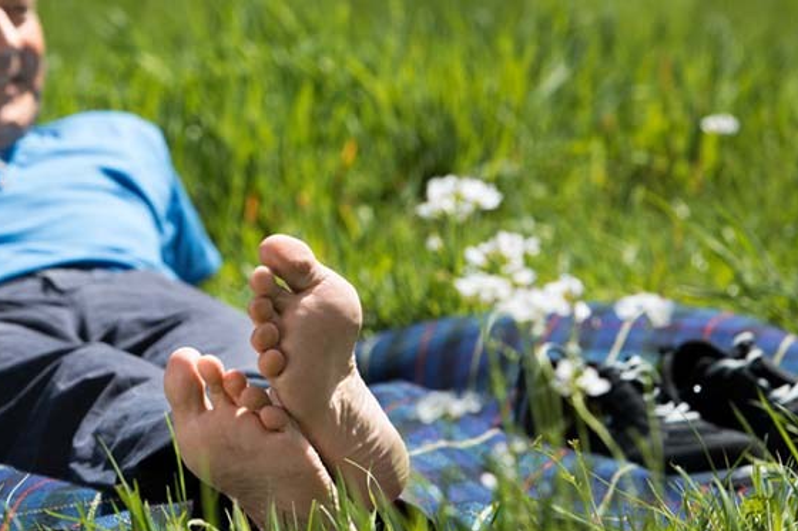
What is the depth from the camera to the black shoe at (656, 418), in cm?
235.9
